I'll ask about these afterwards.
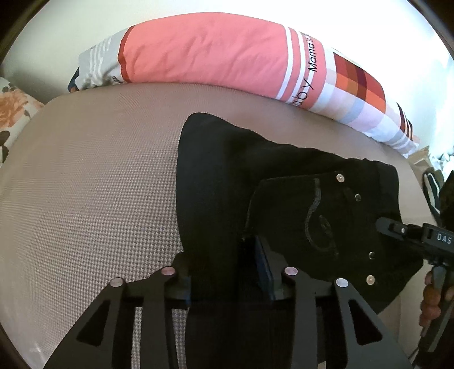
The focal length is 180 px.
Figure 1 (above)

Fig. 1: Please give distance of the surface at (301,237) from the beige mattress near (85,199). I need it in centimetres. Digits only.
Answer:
19.8
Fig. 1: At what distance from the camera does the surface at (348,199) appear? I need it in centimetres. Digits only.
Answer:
14.1
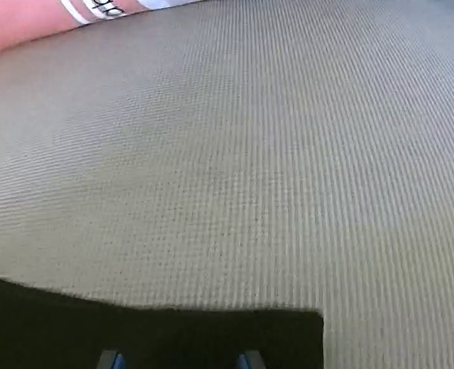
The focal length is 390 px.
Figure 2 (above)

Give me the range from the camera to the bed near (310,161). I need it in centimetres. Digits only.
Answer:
20.5
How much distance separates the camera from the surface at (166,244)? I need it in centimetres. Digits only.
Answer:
18.3
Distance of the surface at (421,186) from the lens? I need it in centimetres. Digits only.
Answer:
18.3
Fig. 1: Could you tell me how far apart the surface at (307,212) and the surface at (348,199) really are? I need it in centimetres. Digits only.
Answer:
5.3
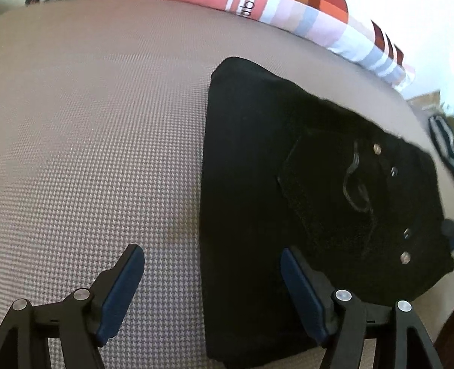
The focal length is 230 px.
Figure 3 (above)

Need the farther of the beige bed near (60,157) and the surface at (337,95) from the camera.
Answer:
surface at (337,95)
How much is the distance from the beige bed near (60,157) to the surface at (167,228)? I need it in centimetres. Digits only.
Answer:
9.7
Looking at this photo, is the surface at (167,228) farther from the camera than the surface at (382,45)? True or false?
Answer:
False.
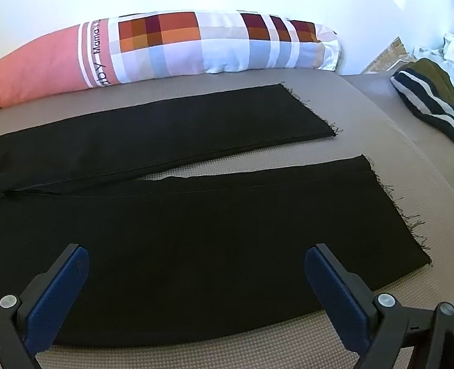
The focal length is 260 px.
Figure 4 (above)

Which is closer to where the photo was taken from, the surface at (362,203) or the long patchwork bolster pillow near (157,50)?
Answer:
surface at (362,203)
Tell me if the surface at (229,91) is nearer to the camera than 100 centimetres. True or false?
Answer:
True.
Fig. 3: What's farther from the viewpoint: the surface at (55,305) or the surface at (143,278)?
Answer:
surface at (143,278)
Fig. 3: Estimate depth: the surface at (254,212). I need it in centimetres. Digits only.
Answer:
13.5
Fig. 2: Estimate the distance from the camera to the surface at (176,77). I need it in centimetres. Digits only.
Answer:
28.1
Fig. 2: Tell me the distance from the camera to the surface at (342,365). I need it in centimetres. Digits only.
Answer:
13.2
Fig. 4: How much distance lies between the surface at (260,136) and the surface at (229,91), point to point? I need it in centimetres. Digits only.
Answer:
15.9
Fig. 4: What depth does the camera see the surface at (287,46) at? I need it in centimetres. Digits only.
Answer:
53.4
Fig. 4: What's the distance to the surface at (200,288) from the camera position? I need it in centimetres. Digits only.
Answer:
21.9
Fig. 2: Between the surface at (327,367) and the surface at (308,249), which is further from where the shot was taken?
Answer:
surface at (308,249)
